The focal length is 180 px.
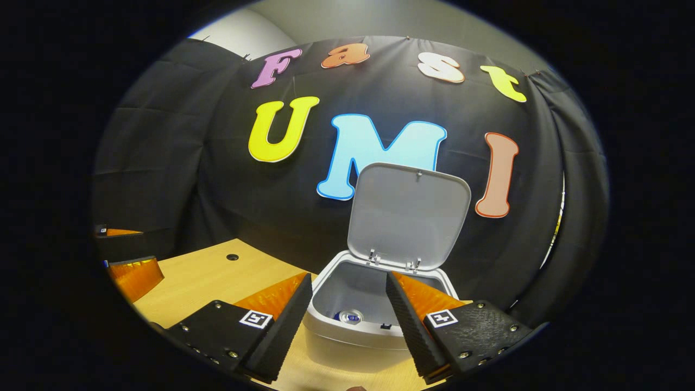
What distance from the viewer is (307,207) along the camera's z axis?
536mm

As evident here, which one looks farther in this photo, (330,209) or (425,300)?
(330,209)

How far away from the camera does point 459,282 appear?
45.3 cm

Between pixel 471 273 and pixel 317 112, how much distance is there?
0.82 metres

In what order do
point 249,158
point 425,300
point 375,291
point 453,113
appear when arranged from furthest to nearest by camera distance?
point 249,158, point 453,113, point 375,291, point 425,300

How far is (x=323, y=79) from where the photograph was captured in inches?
19.41

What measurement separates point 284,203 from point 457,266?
25.03 inches

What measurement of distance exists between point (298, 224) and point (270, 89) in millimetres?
671

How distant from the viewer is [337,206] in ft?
1.65

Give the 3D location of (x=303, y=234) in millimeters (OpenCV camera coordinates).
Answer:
(-154, 129, 561)

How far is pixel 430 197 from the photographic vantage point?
244 mm

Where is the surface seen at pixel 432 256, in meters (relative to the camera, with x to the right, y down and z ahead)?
(0.148, 0.111, 0.266)

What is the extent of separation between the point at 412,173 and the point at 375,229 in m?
0.12

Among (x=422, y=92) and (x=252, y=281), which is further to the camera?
(x=252, y=281)

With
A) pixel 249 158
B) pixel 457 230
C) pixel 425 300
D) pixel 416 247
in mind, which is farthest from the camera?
pixel 249 158

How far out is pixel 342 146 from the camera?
1.549 feet

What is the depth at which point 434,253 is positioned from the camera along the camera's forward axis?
263mm

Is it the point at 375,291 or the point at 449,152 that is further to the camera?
the point at 449,152

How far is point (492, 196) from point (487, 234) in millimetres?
139

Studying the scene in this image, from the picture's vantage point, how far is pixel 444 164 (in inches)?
15.94

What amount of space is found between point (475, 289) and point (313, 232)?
0.67 metres

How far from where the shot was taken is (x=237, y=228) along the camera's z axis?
0.66 meters

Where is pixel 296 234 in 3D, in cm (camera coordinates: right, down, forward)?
(-18.5, 13.3, 57.1)
